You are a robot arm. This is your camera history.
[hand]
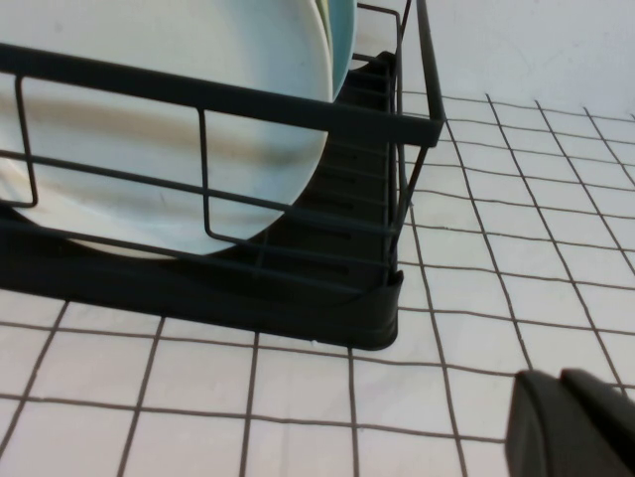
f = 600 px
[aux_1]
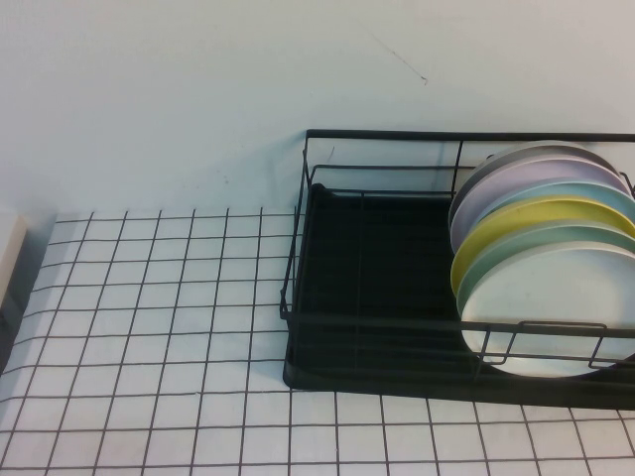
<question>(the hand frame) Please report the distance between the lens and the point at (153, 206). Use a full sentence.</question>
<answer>The camera is separated from the point at (153, 206) by 32.5 cm.</answer>
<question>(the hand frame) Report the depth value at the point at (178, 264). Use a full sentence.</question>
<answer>Along the camera's viewing axis, the point at (178, 264) is 33.4 cm out.</answer>
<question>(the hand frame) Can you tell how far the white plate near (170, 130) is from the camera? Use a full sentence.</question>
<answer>The estimated depth of the white plate near (170, 130) from the camera is 30.8 cm.</answer>
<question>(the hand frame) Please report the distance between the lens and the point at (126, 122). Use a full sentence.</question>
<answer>Relative to the camera, the point at (126, 122) sits at a depth of 30.6 cm.</answer>
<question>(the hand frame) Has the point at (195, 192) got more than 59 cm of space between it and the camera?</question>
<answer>No.</answer>
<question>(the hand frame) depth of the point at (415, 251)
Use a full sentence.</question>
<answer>The distance from the camera to the point at (415, 251) is 43.6 cm.</answer>
